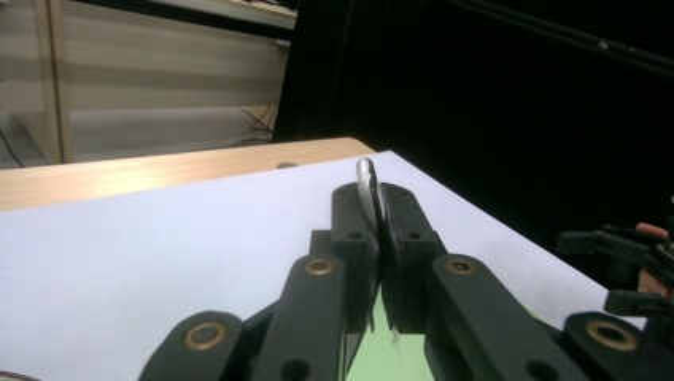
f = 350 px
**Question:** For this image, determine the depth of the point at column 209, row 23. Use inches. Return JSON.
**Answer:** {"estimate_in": 39.9}

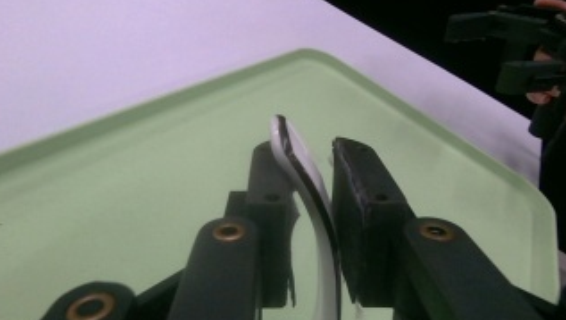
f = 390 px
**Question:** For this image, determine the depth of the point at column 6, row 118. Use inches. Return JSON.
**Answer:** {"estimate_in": 8.0}

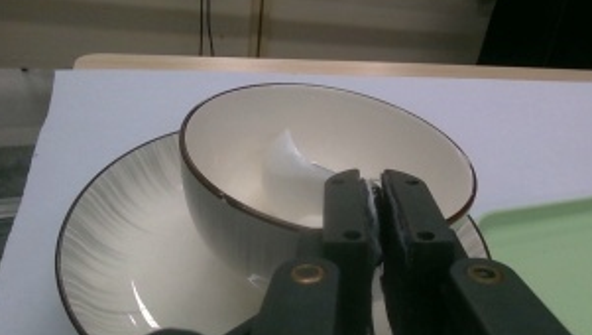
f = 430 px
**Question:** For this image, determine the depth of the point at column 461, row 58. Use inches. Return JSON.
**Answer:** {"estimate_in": 69.3}

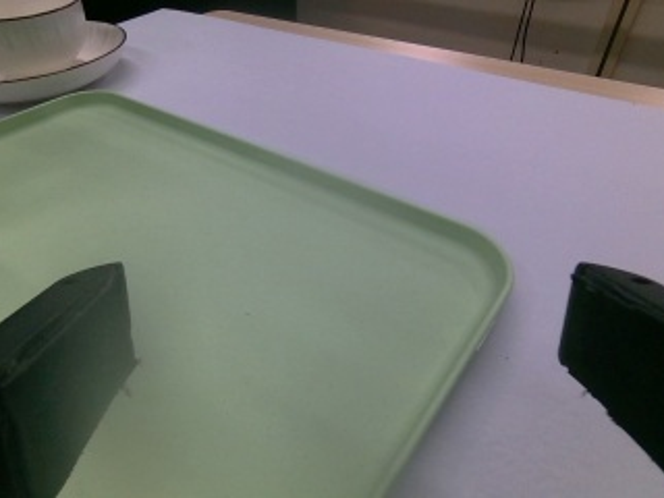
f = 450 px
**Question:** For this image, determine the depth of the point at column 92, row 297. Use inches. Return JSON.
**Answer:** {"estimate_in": 2.8}

